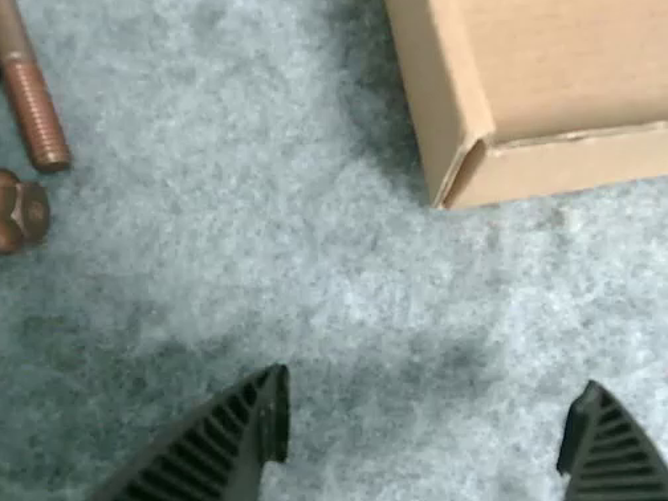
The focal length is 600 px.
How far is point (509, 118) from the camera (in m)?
0.160
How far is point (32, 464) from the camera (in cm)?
14.1
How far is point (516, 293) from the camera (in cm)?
15.5
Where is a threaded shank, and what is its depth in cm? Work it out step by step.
Position in the image: (28, 93)
Edge pixels: (16, 61), (56, 169)
Apparent size = sqrt((56 - 16)^2 + (169 - 61)^2) = 115 px
Real size: about 2.9 cm
Distance = focal length * real size / apparent size = 600 * 2.9 / 115 = 15.1 cm
